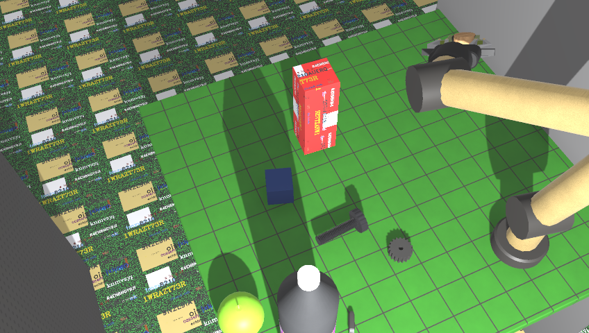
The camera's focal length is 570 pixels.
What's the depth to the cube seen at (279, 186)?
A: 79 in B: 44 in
B
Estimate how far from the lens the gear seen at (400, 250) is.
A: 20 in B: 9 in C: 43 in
C
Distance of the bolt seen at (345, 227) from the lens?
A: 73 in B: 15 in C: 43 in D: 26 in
C
